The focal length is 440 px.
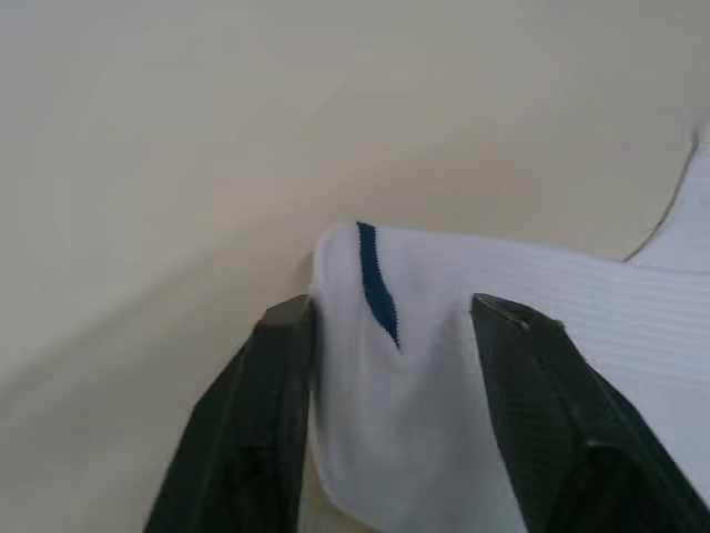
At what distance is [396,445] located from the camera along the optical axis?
9.0 centimetres

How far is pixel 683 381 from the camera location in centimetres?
12.1

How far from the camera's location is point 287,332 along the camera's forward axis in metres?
0.073

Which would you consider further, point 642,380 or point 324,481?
point 642,380

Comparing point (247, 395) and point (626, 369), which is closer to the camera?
point (247, 395)

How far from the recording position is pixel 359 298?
0.329 feet

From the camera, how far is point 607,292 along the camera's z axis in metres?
0.132

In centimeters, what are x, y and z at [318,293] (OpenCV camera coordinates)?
(-0.8, 0.6, 9.7)

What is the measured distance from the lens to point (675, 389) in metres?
0.120

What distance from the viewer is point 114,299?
11.4 centimetres

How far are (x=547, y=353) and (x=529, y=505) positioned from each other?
24mm

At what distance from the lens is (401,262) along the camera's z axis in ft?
0.357

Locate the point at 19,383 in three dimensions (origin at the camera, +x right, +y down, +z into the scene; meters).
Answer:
(-0.080, 0.028, 0.102)

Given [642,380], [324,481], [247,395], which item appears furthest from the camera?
[642,380]

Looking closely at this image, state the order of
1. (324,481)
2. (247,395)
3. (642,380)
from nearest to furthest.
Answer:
(247,395)
(324,481)
(642,380)

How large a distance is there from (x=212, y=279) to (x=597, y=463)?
0.311ft

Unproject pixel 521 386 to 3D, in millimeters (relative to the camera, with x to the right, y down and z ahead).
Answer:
(27, 20, 72)

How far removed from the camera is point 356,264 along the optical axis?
105 mm

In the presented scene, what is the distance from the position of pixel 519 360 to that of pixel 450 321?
0.101ft

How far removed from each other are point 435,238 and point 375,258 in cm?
1.9

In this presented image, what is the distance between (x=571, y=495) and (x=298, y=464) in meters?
0.041

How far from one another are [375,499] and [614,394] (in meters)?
0.049

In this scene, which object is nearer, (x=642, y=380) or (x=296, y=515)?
(x=296, y=515)
